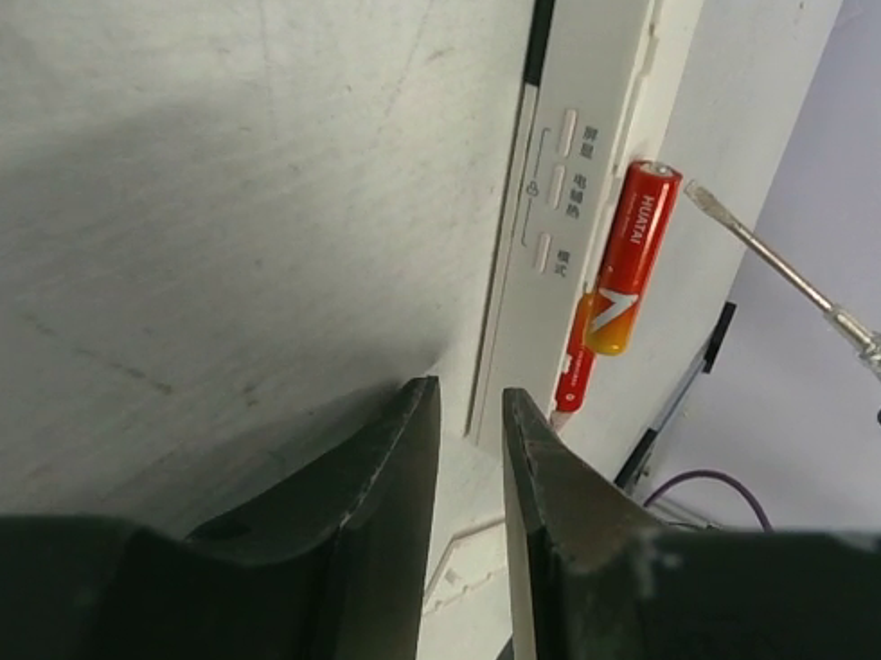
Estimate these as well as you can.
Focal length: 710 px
**Question:** Could the gripper sweep through the whole left half of the photo and hit the battery at pixel (x=649, y=187)?
**Answer:** no

**Question:** If a curtain were drawn across the photo starting from the right edge, would the battery at pixel (x=649, y=187) be hidden before the centre is?
**Answer:** yes

